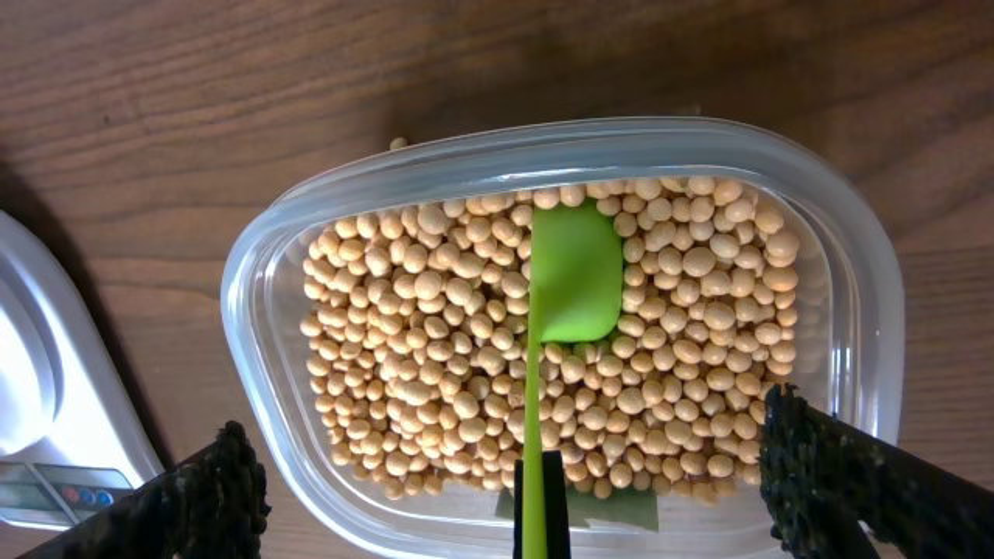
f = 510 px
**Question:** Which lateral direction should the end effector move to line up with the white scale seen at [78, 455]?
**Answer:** left

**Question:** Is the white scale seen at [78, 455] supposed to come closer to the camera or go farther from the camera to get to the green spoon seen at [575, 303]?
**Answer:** closer

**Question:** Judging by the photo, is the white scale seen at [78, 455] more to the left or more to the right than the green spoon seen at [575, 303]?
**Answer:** left

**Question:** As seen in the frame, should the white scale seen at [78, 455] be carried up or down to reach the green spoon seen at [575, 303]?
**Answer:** up

